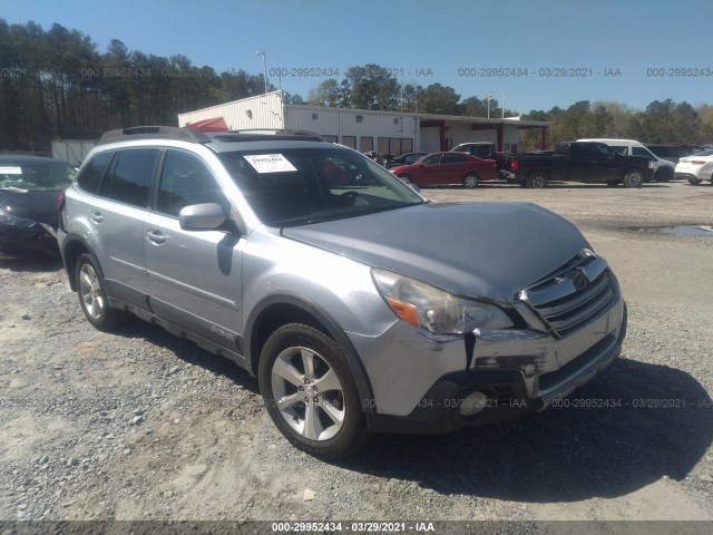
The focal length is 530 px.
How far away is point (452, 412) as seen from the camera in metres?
2.44

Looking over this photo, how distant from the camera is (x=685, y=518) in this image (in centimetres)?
241

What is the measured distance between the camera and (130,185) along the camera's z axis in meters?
4.35

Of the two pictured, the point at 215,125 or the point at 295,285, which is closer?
the point at 295,285

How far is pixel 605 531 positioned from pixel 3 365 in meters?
4.54

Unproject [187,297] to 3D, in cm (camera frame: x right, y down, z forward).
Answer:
(-116, 20, 362)

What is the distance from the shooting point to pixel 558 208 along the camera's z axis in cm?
1411

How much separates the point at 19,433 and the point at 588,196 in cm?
1863

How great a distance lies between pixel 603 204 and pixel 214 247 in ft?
48.3

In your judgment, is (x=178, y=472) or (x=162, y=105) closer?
(x=178, y=472)

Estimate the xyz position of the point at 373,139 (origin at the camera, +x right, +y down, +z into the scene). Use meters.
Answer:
(1.09, -8.07, 33.34)

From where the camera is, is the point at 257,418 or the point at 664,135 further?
the point at 664,135

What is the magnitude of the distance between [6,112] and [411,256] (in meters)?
68.3

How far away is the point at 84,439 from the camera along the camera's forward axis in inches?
127

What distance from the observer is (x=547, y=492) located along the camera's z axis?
8.59ft

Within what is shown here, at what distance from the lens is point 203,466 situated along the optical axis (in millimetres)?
2934

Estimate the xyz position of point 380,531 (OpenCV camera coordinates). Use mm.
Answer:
(110, 1208, 2416)

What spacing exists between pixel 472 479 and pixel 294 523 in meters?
0.94

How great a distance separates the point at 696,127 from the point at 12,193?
3047 inches

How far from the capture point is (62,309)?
19.2 ft

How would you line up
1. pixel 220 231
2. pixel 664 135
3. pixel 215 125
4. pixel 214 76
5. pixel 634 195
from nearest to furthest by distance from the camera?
1. pixel 220 231
2. pixel 634 195
3. pixel 215 125
4. pixel 664 135
5. pixel 214 76

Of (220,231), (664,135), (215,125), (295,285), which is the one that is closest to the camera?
(295,285)

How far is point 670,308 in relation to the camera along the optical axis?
523 centimetres
